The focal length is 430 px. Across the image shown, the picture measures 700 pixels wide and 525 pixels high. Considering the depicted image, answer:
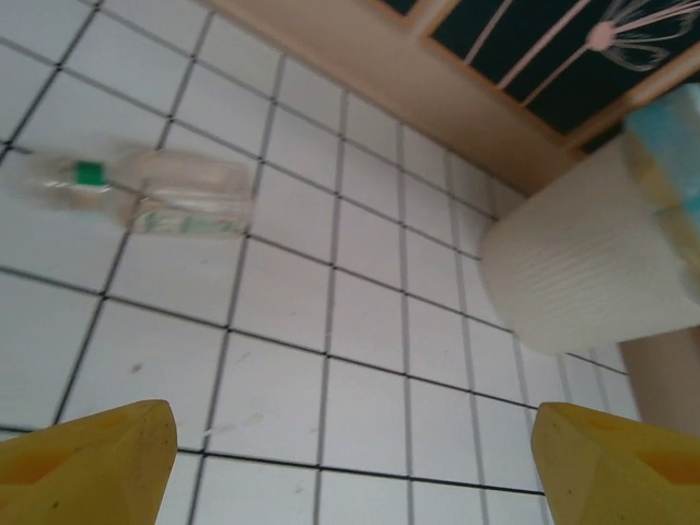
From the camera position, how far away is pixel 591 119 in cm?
70.1

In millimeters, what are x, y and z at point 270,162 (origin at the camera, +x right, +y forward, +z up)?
(-86, 484, 115)

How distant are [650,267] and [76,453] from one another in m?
0.52

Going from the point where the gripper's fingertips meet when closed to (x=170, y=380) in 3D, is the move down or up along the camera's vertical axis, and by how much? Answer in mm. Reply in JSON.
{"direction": "down", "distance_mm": 54}

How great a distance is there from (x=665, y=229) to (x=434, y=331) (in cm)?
25.8

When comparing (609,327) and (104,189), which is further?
(609,327)

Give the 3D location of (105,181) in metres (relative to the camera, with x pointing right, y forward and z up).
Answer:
(-0.180, 0.318, 0.062)

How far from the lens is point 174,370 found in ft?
1.09

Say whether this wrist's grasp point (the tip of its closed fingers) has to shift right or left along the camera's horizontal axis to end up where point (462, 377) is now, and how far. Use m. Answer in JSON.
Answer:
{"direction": "right", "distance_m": 0.133}

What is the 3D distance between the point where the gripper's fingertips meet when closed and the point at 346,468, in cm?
32.0

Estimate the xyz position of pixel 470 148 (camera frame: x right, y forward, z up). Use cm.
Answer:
(21.5, 75.5, 20.4)

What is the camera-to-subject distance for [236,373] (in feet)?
1.18

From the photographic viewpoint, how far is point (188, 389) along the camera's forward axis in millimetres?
334

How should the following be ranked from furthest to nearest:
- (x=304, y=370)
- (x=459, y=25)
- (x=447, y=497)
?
1. (x=459, y=25)
2. (x=447, y=497)
3. (x=304, y=370)

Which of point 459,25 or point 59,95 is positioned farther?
point 459,25

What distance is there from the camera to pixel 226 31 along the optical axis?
1.756ft

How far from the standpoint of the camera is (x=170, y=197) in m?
0.39

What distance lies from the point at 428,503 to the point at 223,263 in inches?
11.75

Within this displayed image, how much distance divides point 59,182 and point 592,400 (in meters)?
0.71

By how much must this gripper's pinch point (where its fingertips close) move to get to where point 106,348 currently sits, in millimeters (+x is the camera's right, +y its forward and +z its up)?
(-178, 220, -27)

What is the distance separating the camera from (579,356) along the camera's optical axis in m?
0.68

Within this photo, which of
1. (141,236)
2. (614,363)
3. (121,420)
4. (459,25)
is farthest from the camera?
(614,363)

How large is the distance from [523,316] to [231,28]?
53.3cm

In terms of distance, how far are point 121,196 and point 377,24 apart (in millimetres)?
416

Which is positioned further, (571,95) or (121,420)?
(571,95)

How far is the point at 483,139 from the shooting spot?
2.440 feet

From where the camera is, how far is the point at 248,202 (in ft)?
1.42
